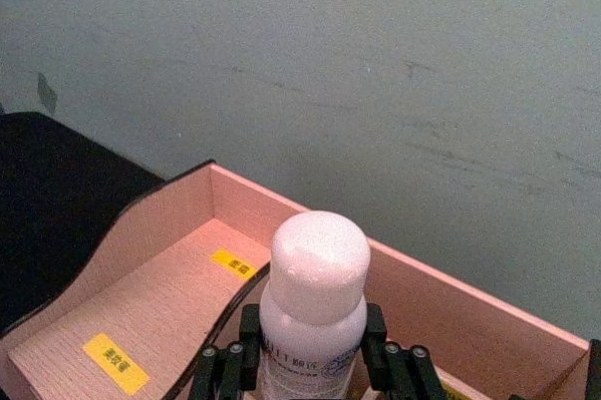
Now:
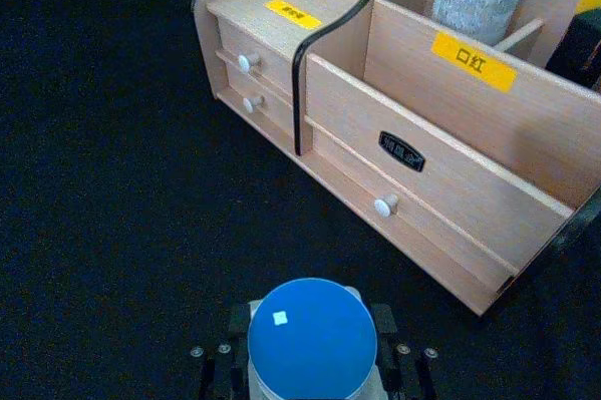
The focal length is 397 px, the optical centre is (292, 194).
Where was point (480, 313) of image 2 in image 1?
out of view
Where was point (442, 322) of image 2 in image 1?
out of view
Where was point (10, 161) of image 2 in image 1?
out of view
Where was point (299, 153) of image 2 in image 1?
out of view
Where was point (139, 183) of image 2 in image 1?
out of view
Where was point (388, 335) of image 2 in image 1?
on the gripper
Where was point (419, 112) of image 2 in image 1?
out of view
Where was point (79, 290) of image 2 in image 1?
out of view
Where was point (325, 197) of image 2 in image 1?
out of view
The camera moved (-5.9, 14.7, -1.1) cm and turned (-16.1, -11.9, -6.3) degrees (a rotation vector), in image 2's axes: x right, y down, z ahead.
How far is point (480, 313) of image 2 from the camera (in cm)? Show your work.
Same point in image 1: out of view, so can't triangulate
Estimated depth ≈ 21.7 cm
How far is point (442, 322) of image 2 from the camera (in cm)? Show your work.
Same point in image 1: out of view, so can't triangulate
Estimated depth ≈ 22.2 cm
